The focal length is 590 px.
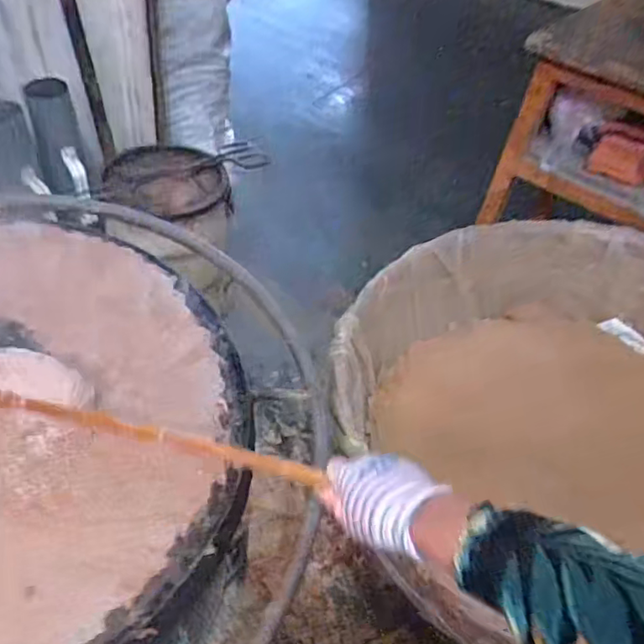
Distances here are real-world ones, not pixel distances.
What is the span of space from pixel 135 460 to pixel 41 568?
0.432 feet

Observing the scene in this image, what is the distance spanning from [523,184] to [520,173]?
2.1 centimetres

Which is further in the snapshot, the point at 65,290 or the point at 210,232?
the point at 210,232

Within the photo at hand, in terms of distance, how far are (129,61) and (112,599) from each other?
1.351 metres

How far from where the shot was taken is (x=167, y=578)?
1.519ft

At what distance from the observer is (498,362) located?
1.184 metres

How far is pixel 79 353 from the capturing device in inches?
24.72

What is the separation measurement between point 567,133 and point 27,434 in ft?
3.521

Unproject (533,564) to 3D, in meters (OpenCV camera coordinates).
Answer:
(0.136, 0.160, 0.377)

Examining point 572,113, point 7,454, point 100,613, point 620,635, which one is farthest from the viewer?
point 572,113

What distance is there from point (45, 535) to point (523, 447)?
94.4 centimetres

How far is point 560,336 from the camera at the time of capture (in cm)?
111.1

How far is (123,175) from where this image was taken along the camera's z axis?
1207 millimetres

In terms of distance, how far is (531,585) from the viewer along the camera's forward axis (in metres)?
0.371

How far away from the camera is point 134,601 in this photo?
0.440 m

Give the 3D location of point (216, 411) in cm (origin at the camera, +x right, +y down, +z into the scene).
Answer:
(-11.2, 9.6, 59.6)

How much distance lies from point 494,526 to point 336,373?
15.12 inches

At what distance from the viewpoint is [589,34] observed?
1.179 meters

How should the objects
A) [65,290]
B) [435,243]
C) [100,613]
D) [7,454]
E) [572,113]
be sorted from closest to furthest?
[100,613] < [7,454] < [65,290] < [435,243] < [572,113]

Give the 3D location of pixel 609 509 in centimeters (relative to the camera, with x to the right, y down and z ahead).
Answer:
(51.0, 34.7, 107.9)

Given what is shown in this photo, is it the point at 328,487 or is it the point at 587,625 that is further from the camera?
the point at 328,487

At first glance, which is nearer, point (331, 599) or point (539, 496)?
point (331, 599)

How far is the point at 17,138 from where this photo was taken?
1162 millimetres
